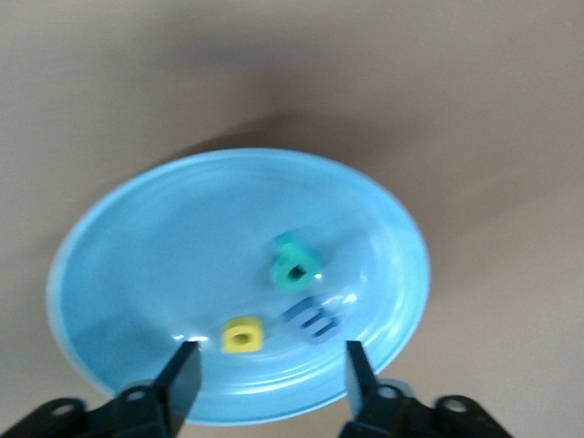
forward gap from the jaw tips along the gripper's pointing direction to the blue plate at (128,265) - 2.3 cm
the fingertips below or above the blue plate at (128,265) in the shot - below
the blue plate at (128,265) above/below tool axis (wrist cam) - up 3.8 cm
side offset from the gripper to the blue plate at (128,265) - left 7.7 cm
